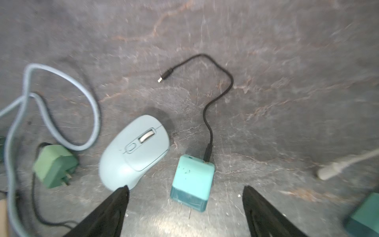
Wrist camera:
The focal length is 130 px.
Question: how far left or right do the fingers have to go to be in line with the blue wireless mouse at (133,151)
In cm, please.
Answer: To be in line with the blue wireless mouse at (133,151), the fingertips should slide 6.1cm to the left.

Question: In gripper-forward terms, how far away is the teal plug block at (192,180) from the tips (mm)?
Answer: To be level with the teal plug block at (192,180), the gripper must still advance 37mm.

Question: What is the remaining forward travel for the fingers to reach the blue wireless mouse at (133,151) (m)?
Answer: Along the tool axis, the blue wireless mouse at (133,151) sits beyond the tool tip by 0.058m.

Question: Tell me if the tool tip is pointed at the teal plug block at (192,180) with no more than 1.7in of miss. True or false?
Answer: true

